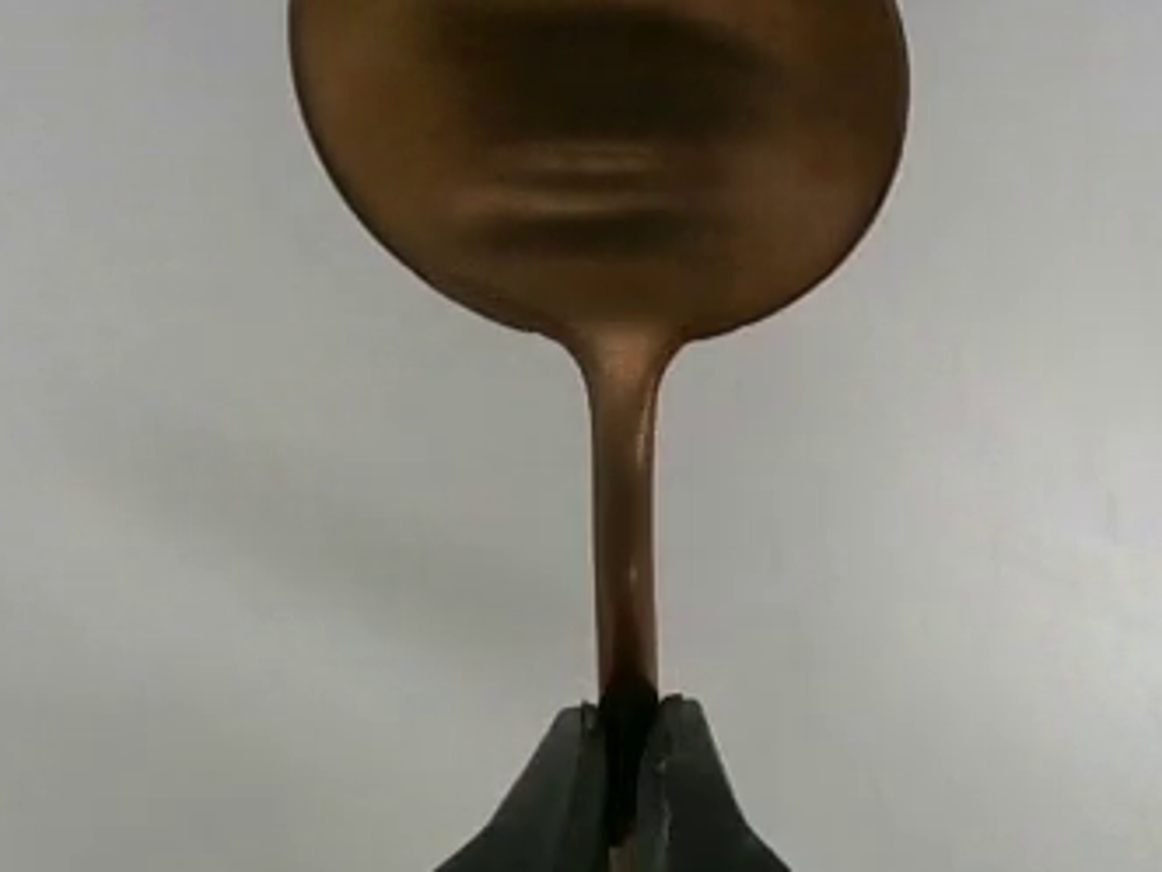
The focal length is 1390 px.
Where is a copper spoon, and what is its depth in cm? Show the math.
Pixel: (600, 57)
Edges: (457, 299), (904, 68)
Size in pixels = √((904 - 457)² + (299 - 68)²) = 503 px
Physical size ≈ 4.4 cm
Depth = focal length · physical size / size in pixels = 1390 · 4.4 / 503 = 12.2 cm
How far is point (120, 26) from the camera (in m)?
0.330
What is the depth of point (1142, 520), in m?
0.314
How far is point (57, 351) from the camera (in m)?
0.326
